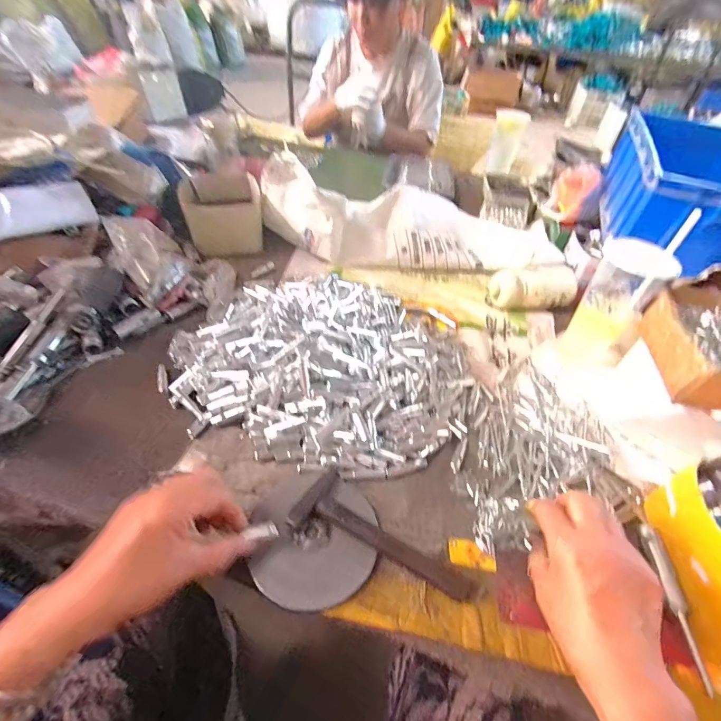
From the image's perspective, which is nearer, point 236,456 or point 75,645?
point 75,645

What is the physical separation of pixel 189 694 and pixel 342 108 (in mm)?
1391

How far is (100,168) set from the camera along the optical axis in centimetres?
61.9

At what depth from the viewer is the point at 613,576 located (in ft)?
0.93

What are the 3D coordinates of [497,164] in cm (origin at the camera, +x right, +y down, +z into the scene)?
(39.4, -56.2, 110.1)

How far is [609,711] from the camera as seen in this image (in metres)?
0.25

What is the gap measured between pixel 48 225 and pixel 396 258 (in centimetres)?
59.7

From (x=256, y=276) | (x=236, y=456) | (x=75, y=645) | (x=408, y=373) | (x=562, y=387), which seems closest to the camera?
(x=75, y=645)

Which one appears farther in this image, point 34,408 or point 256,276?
point 256,276

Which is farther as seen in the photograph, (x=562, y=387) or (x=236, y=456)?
(x=562, y=387)

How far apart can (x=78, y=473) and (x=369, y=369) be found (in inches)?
14.33

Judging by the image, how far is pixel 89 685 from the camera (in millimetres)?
371

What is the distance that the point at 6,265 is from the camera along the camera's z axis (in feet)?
1.90

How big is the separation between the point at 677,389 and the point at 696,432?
0.11 meters

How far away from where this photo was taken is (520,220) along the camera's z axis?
3.024ft

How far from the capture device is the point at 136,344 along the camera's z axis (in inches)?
22.73

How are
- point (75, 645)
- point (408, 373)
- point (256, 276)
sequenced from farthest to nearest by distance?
point (256, 276) → point (408, 373) → point (75, 645)

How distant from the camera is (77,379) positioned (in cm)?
51.3

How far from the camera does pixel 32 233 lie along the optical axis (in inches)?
24.21

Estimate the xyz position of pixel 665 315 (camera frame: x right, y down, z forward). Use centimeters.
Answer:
(36.7, -5.4, 46.2)

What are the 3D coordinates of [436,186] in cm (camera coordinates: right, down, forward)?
(19.3, -44.1, 97.1)

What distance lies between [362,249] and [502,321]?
0.29 metres

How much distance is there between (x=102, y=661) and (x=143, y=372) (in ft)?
1.03
